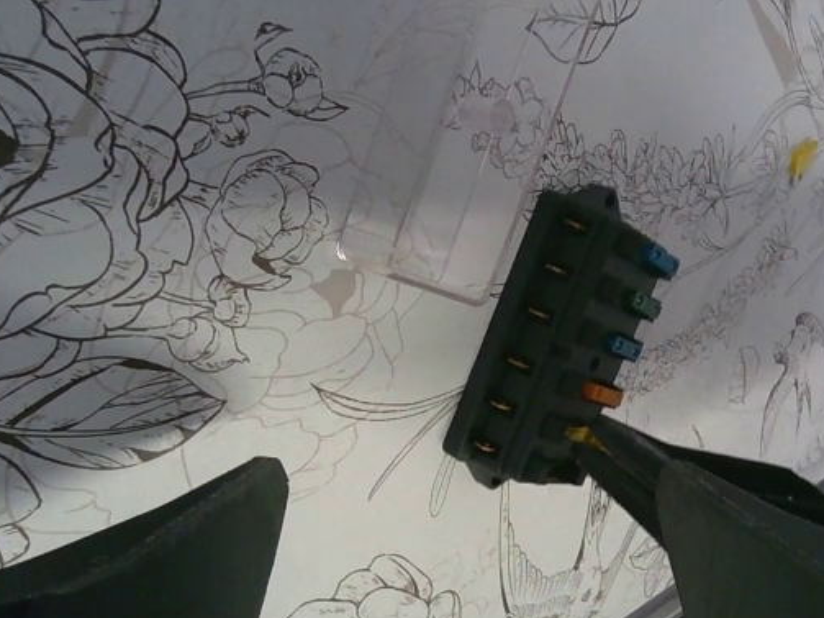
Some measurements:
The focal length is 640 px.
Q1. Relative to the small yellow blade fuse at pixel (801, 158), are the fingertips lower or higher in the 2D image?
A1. lower

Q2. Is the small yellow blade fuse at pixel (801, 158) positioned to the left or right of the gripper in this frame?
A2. right

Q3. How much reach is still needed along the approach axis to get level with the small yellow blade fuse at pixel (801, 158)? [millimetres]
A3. 217

